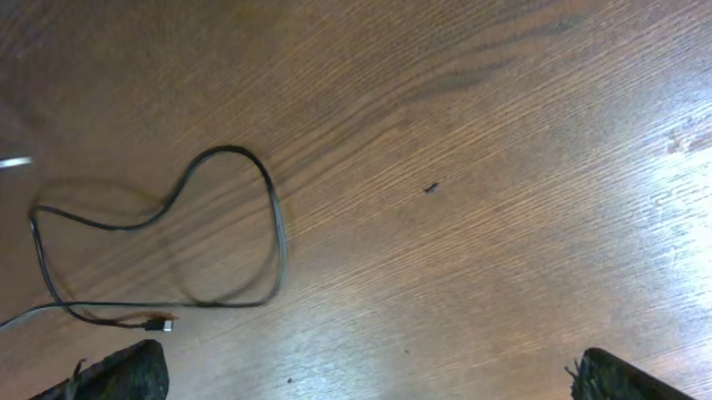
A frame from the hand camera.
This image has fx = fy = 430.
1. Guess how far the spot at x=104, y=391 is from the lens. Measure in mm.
Estimated at 75 mm.
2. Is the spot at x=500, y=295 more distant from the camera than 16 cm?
yes
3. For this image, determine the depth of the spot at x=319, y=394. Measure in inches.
Around 14.3 in.
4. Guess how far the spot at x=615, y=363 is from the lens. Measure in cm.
It's 7.9 cm away.
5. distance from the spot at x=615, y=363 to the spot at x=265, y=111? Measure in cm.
23.1 cm or so.
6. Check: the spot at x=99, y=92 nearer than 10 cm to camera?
no
